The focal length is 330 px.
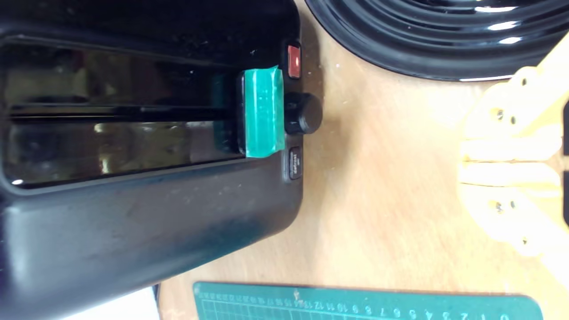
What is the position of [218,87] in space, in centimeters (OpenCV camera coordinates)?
(-4.0, -5.8, 23.8)

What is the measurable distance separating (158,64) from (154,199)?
82 mm

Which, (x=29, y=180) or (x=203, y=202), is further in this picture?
(x=203, y=202)

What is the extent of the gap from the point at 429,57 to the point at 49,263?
0.929 ft

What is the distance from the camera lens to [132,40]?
0.612 ft

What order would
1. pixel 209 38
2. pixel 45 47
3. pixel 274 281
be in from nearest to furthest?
pixel 45 47
pixel 209 38
pixel 274 281

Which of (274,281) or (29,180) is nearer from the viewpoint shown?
(29,180)

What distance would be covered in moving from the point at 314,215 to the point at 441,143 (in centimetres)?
15.1

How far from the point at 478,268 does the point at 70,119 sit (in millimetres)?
308

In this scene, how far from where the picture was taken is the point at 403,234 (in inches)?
12.15

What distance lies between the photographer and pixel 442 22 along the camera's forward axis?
0.831 feet

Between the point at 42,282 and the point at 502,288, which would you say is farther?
the point at 502,288

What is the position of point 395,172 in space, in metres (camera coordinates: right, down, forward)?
(0.111, 0.004, 0.305)

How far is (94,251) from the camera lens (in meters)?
0.182

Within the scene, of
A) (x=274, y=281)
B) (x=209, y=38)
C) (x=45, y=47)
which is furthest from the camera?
(x=274, y=281)

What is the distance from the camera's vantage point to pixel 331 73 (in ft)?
1.089

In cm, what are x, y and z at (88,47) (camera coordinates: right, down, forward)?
(-9.5, -6.1, 16.9)

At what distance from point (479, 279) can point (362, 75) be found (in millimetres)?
202

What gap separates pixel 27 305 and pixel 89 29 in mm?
143

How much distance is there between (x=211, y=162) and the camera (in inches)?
9.29

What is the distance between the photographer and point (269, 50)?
0.276m

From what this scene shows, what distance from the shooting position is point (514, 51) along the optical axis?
0.226 meters

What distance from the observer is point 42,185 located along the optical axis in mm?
159
